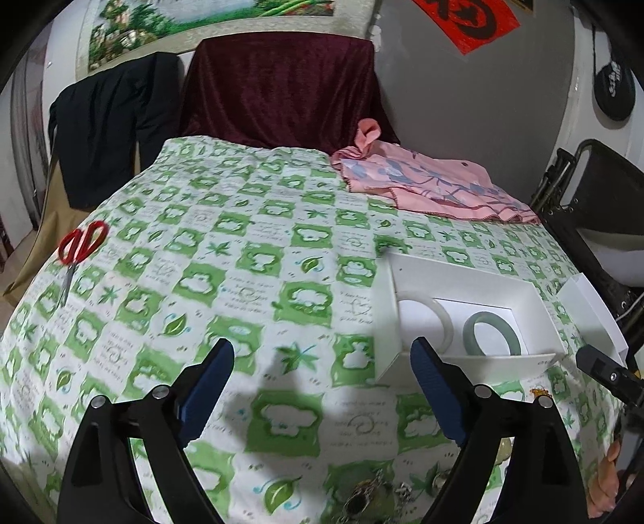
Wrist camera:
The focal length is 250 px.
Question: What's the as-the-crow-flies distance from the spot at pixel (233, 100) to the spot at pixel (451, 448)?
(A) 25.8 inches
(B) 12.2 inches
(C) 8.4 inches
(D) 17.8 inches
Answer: A

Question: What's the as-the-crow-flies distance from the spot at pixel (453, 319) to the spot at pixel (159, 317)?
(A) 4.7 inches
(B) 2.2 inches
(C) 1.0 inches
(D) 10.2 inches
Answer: D

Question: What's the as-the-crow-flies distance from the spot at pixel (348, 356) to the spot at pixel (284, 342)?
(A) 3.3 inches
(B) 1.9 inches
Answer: B

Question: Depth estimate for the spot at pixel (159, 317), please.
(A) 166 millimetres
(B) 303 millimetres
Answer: A

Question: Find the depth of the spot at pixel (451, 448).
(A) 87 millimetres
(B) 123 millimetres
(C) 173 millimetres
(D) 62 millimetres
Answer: B

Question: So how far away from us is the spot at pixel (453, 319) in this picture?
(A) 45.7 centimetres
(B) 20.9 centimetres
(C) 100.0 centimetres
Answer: B

